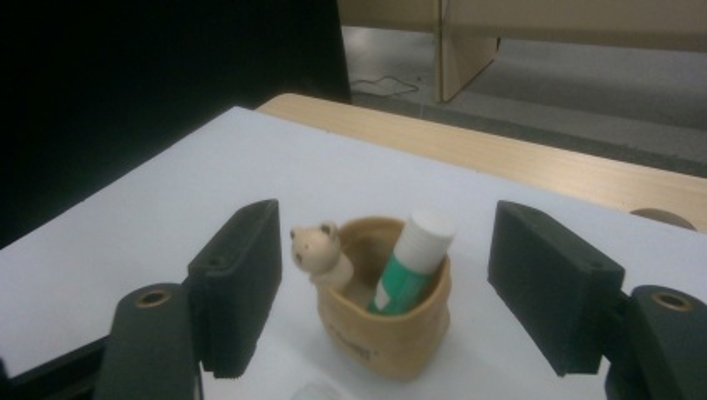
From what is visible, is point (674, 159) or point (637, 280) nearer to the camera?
point (637, 280)

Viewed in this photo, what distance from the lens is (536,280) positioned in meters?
0.08

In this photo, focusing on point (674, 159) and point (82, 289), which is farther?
point (674, 159)

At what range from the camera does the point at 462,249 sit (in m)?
0.30

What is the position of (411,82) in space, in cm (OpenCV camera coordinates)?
(32.8, -66.4, 204.3)

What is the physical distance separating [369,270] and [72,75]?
0.90m

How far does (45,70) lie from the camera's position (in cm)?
75.9

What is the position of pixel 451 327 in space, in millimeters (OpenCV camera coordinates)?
(67, 88, 248)

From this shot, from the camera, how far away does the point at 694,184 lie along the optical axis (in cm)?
33.2

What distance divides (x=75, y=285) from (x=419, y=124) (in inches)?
16.44

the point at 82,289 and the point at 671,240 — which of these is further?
the point at 82,289

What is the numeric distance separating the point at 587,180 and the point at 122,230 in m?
0.48

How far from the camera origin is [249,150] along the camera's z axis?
0.46 m

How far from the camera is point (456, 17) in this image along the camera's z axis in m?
1.50

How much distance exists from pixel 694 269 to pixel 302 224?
302mm

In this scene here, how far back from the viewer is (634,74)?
1774 millimetres

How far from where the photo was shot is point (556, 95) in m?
1.73

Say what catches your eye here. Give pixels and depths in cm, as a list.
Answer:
- green-and-white marker (411, 257): 18.9 cm
